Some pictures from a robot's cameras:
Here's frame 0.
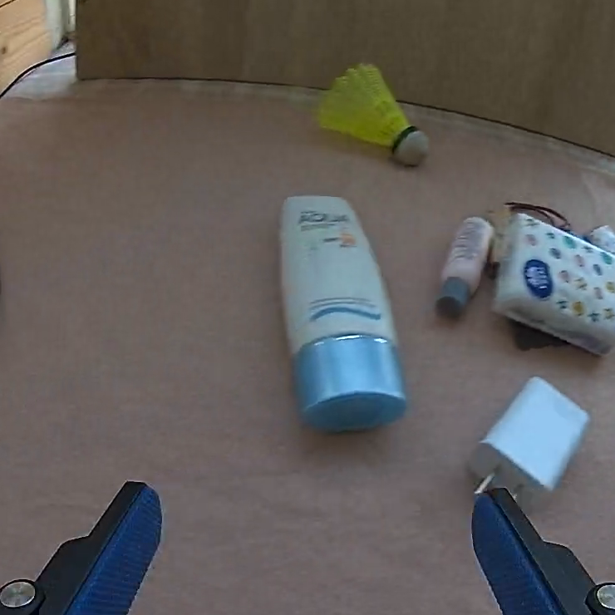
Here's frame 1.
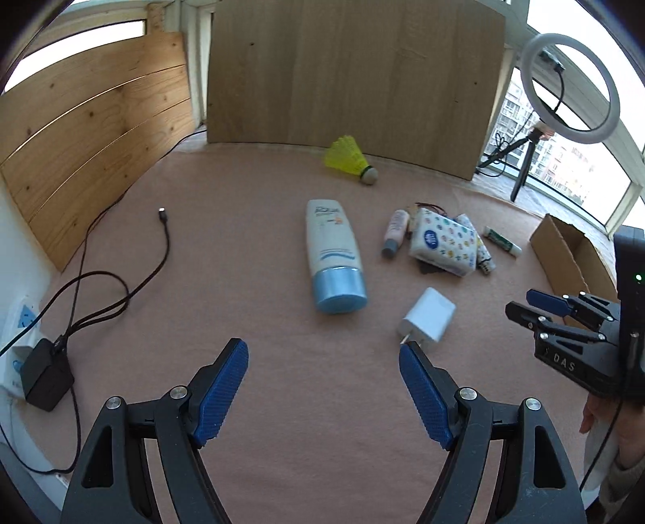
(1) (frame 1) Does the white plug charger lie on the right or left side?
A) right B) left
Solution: A)
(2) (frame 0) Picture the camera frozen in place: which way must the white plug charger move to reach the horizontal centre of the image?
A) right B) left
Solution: B)
